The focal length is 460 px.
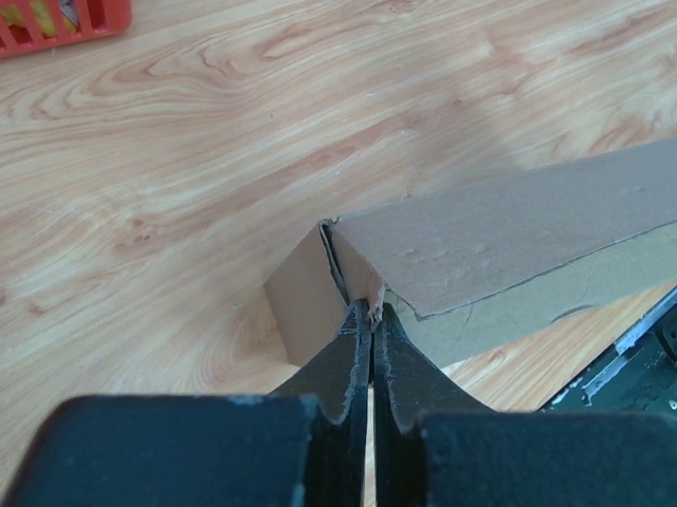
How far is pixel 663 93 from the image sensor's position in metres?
0.470

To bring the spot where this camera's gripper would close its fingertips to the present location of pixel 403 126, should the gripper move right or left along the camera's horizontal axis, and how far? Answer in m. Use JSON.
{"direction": "right", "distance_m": 0.044}

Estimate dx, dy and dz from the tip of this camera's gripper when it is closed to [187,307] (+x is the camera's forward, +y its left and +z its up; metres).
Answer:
(0.164, 0.111, -0.018)

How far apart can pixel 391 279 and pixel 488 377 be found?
259mm

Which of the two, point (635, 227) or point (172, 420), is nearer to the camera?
point (172, 420)

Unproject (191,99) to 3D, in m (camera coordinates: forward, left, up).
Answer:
(0.338, 0.104, 0.110)

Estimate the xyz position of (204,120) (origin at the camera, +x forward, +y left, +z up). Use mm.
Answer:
(337, 95, 95)

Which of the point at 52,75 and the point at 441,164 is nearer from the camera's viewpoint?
the point at 52,75

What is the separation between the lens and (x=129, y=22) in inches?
12.44

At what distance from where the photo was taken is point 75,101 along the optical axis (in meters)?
0.318

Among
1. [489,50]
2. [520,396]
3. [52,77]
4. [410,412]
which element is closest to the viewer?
[410,412]

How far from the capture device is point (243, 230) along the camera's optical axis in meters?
0.331

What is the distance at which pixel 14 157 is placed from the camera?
0.303 m

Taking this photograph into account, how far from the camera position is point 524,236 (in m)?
0.165

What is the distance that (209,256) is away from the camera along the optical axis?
1.057ft

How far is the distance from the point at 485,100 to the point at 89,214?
0.329 meters

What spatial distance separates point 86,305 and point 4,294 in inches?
1.73

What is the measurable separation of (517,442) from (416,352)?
6.9 centimetres

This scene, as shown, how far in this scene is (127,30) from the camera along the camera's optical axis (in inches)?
13.18

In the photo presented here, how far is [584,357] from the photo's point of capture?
0.386m

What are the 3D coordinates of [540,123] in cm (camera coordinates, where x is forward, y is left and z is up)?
(41.7, -19.1, 12.4)

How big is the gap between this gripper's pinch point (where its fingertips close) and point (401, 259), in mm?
20

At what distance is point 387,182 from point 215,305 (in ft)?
0.530

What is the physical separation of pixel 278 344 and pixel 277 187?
0.375 feet

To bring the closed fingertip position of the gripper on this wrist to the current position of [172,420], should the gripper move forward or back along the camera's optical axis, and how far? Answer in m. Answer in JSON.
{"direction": "back", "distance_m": 0.116}

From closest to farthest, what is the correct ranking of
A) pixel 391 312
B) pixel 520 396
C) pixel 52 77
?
pixel 391 312
pixel 52 77
pixel 520 396
